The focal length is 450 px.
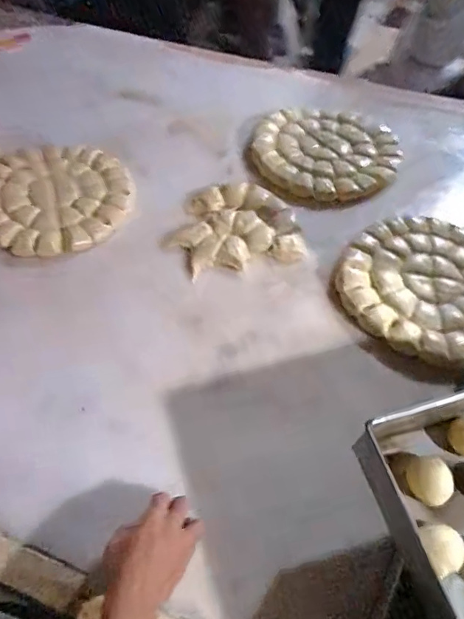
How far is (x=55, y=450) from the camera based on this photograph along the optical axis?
0.58 metres

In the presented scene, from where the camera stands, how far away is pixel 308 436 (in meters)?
0.62

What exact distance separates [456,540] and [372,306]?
34.9cm

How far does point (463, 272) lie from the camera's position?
0.74 m

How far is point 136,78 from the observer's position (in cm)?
125.5

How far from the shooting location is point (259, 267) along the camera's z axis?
0.75 m

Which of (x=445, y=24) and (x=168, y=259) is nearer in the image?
(x=168, y=259)

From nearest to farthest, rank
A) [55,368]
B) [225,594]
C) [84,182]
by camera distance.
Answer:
[225,594]
[55,368]
[84,182]

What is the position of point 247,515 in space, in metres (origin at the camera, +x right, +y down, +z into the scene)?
(0.020, 0.272, 0.579)

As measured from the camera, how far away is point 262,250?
76.2 centimetres

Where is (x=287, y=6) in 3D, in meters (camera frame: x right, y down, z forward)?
(0.262, -1.447, 2.290)

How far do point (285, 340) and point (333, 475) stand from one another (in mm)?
206

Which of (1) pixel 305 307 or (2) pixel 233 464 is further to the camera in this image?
(1) pixel 305 307

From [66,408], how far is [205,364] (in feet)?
0.68

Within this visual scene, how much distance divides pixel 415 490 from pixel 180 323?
1.310 feet

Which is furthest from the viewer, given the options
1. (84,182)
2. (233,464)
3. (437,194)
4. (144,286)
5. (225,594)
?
(437,194)

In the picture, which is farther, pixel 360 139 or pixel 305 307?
pixel 360 139

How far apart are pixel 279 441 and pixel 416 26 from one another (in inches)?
97.00

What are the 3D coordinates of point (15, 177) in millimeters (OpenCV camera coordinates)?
(-401, -242, 839)

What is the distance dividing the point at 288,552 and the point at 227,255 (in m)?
0.45

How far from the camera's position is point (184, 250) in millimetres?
772

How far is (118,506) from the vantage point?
521 mm

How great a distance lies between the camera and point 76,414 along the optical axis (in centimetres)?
61.4
